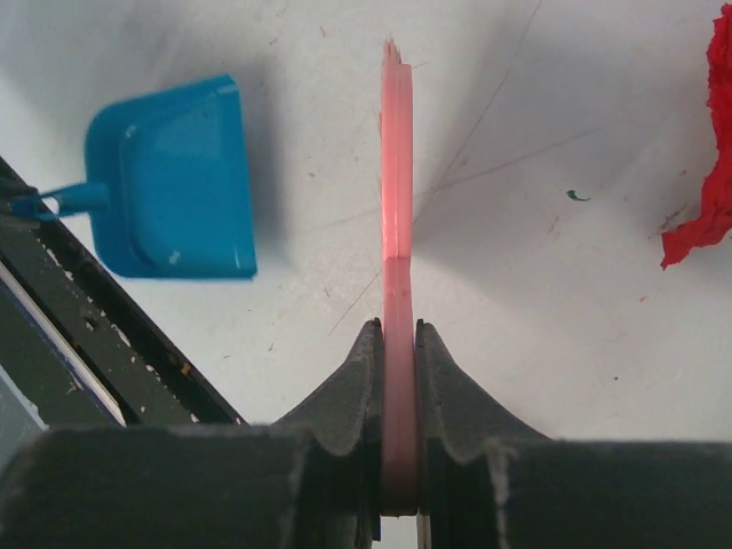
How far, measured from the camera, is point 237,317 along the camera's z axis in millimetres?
353

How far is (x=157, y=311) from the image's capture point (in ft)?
1.266

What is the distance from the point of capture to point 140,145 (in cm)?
35.9

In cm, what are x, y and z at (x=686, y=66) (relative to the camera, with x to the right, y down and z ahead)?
(15.8, -10.2, 22.9)

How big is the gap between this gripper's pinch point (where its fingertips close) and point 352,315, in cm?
16.6

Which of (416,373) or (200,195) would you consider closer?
(416,373)

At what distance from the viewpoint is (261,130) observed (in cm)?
33.7

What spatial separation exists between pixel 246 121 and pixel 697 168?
274mm

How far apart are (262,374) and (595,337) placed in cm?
21.7

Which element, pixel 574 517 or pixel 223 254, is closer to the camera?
pixel 574 517

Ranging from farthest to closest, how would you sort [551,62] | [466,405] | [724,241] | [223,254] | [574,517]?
[223,254] > [551,62] > [724,241] > [466,405] > [574,517]

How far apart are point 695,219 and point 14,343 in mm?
523

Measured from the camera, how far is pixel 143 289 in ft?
1.283

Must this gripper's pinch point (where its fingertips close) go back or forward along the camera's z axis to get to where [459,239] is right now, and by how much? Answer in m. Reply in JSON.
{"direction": "forward", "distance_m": 0.133}

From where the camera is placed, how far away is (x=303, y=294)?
329 millimetres

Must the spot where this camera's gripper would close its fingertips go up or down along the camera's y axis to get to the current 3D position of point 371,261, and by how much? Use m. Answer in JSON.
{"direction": "up", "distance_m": 0.025}

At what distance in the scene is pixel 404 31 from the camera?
0.291 meters

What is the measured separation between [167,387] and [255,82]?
0.757 ft

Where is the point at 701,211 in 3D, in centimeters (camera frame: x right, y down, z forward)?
(16.2, -3.1, 22.4)

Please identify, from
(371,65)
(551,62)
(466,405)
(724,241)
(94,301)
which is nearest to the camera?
(466,405)

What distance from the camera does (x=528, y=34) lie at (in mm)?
260

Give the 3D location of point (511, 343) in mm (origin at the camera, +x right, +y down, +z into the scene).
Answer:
(82, 39, 272)

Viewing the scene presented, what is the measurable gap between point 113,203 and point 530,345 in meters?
0.299

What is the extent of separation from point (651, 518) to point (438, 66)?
28.8 centimetres

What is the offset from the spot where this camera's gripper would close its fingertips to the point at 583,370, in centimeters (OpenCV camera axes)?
(10.6, 3.4, 10.7)

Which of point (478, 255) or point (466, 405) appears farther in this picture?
point (478, 255)

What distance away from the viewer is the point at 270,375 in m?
0.344
